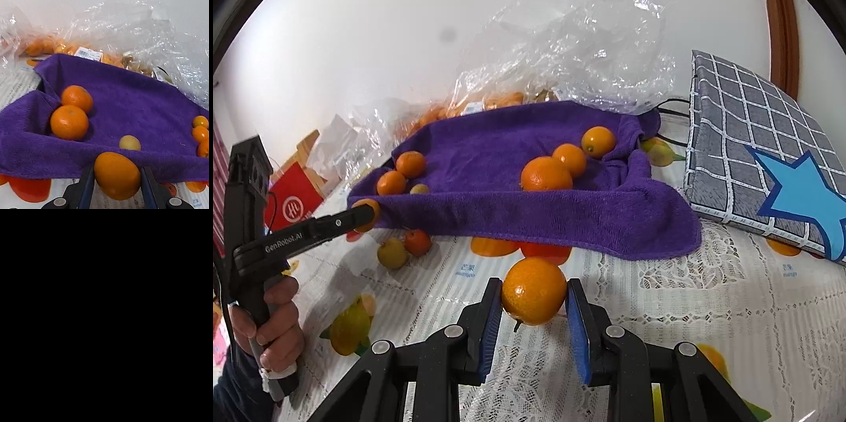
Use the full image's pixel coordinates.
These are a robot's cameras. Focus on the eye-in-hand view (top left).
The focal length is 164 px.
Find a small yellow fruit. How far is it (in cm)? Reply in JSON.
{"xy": [129, 143], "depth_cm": 17.8}
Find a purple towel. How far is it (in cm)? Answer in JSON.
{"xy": [119, 104], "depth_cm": 26.7}
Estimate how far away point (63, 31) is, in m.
0.323
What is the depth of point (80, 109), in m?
0.176
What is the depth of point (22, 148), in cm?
11.8
